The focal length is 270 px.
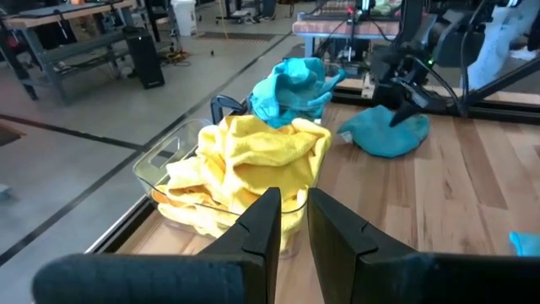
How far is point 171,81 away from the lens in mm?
3457

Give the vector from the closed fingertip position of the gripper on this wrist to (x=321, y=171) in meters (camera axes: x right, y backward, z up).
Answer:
(0.084, -0.412, -0.014)

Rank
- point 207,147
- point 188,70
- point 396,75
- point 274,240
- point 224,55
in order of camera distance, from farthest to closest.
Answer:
point 224,55 > point 188,70 > point 396,75 > point 207,147 > point 274,240

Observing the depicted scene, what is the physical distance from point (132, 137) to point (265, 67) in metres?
1.988

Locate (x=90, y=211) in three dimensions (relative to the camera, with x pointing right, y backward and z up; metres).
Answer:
(-1.124, -1.680, -0.355)

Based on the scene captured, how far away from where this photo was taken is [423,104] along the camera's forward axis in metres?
0.459

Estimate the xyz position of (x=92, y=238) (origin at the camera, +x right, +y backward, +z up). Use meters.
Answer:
(-0.995, -1.501, -0.467)

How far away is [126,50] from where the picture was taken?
3.692 meters

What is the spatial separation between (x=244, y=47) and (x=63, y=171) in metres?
3.285

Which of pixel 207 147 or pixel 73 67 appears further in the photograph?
pixel 73 67

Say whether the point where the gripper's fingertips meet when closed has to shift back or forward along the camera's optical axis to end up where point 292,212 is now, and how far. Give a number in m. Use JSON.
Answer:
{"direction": "forward", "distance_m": 0.218}

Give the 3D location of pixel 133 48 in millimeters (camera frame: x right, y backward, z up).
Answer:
(-1573, -3090, 1205)

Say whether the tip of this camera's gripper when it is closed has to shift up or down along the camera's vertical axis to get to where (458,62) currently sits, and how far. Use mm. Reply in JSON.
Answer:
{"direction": "up", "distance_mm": 156}

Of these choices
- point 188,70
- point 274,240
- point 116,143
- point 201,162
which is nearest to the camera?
point 274,240

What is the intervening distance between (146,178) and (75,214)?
1672 millimetres

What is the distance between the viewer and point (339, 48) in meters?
1.868

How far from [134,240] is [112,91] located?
345.1cm

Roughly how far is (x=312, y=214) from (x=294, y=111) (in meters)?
0.463

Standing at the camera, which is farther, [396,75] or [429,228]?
[396,75]

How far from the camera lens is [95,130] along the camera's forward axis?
253.2cm

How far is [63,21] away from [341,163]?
371.8 centimetres

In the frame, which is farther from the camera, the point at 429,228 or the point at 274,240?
the point at 429,228

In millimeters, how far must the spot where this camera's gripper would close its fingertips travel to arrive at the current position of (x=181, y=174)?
287

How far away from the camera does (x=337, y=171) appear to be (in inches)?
20.49

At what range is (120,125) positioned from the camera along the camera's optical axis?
2587 millimetres

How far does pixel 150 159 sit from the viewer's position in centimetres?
41.6

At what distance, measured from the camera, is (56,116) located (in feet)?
9.176
